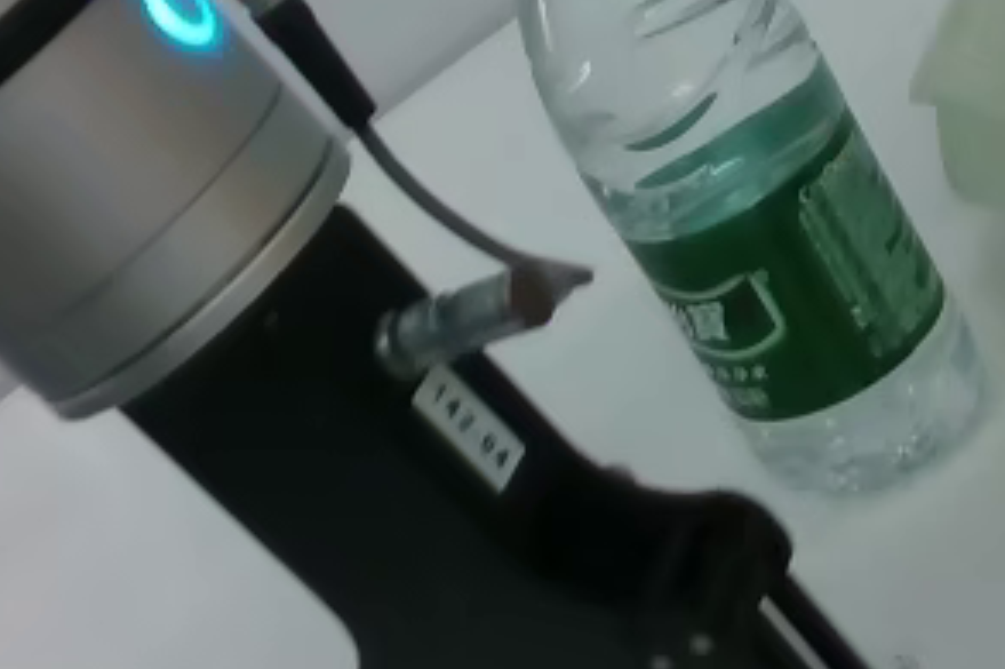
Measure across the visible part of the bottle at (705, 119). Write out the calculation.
True span ~ 5.8 cm
Endpoints: (586, 186), (820, 56)
Span in pixels = sqrt((820 - 586)**2 + (186 - 56)**2) = 268 px
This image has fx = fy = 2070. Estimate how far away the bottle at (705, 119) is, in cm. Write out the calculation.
Depth = focal length * true span / span in pixels = 2070 * 5.8 / 268 = 44.8 cm
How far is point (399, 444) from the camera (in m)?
0.308
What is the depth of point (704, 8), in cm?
43.3
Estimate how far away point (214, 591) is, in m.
0.620
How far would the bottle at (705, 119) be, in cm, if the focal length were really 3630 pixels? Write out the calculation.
Depth = focal length * true span / span in pixels = 3630 * 5.8 / 268 = 78.6 cm
